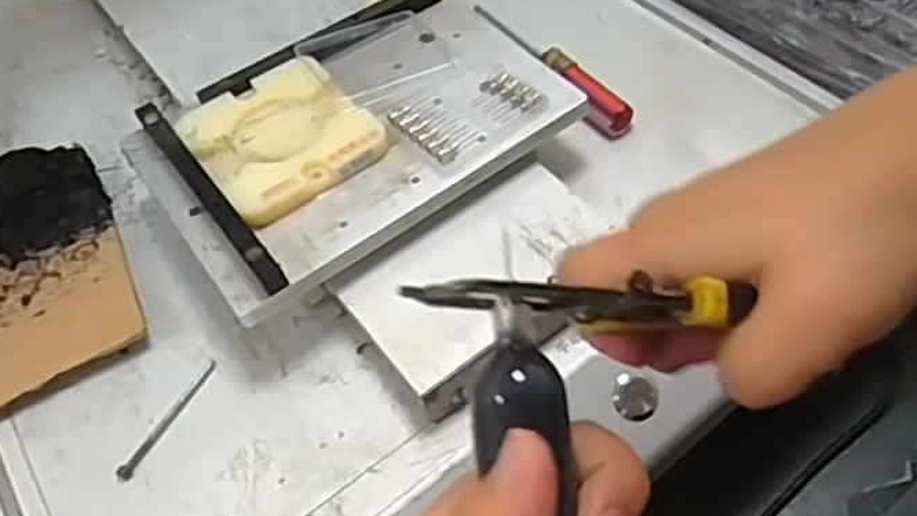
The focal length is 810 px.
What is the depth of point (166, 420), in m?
0.35
